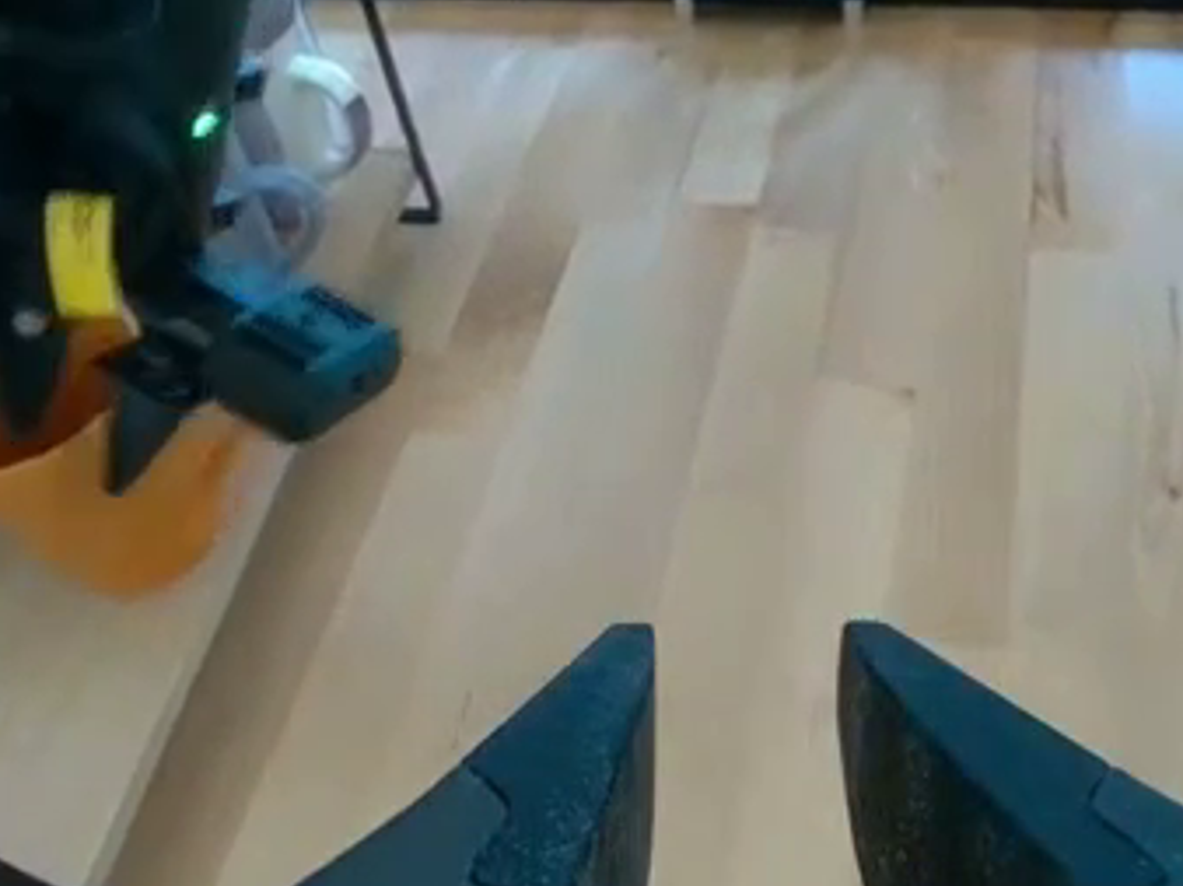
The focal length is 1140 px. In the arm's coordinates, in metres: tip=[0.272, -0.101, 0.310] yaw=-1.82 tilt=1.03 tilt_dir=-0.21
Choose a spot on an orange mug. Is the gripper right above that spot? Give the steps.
Orange mug: at (124, 541)
Where the gripper would land: below the picture
Error right in the picture ≈ -0.224 m
Error up in the picture ≈ 0.195 m
Picture right, in the arm's axes = (cos(yaw), sin(yaw)) = (cos(-1.82), sin(-1.82)) = (-0.247, -0.969)
Picture up, in the arm's axes = (-sin(yaw), cos(yaw)) = (0.969, -0.247)
Move = error right · picture right + error up · picture up = -0.224 · (-0.247, -0.969) + 0.195 · (0.969, -0.247) = (0.244, 0.169) m
Target = tip + move = (0.272, -0.101) + (0.244, 0.169) = (0.516, 0.068) m
Length of the move = √(0.244² + 0.169²) = 0.297 m
Lined up (within 0.02 m)? 0.297 ≥ 0.02, so no
